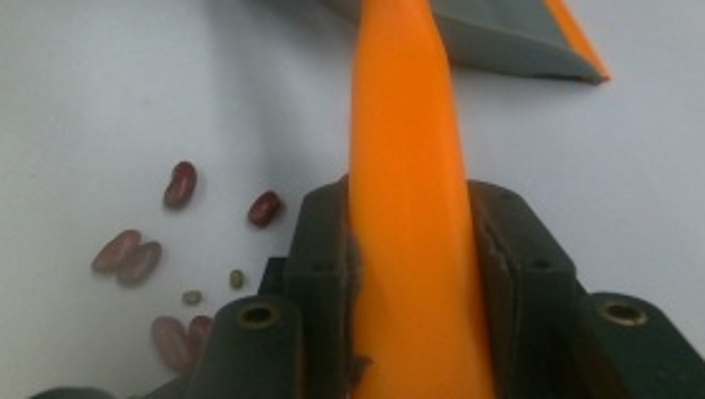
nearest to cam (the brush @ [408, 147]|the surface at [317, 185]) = The brush @ [408, 147].
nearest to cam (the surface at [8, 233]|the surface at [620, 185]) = The surface at [8, 233].
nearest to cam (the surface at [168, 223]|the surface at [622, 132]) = The surface at [168, 223].
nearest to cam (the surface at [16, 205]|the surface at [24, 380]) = The surface at [24, 380].
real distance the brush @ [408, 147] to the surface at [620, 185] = 14.3 centimeters.
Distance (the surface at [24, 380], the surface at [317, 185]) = 9.5 centimeters.
